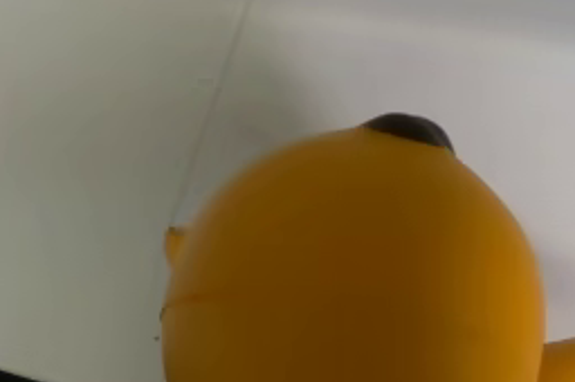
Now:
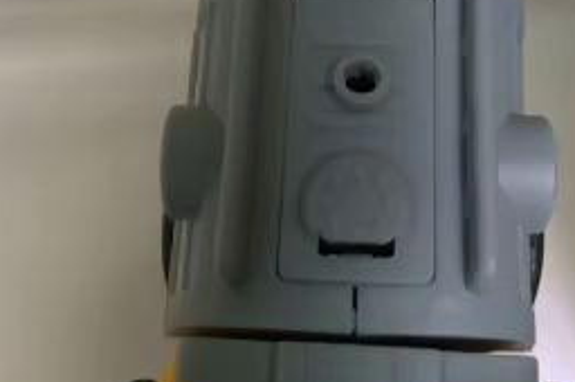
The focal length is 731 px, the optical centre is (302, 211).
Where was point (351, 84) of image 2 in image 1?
out of view
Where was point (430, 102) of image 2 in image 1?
out of view
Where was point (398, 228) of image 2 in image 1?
out of view
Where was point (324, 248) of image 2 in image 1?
out of view
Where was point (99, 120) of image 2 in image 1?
out of view
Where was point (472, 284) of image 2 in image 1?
out of view
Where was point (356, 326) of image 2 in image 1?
out of view
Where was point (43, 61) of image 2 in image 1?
out of view
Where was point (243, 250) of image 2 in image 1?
out of view
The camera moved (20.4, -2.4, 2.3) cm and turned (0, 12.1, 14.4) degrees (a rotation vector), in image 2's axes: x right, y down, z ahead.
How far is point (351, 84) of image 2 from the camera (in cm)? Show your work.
In image 1: out of view, so can't triangulate
Depth by eye ≈ 8.8 cm
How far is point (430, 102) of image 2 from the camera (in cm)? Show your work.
In image 1: out of view, so can't triangulate
Depth by eye ≈ 8.7 cm
